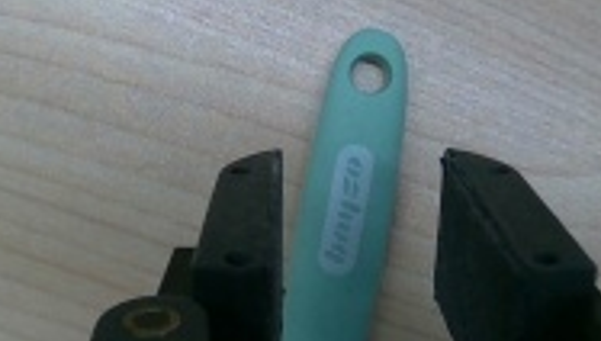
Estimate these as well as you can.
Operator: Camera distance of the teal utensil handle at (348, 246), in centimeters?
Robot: 13.6
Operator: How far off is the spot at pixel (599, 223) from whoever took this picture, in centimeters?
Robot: 13.8
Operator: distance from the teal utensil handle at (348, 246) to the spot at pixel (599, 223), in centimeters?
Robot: 5.0
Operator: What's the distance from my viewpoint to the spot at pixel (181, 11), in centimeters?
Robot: 13.9
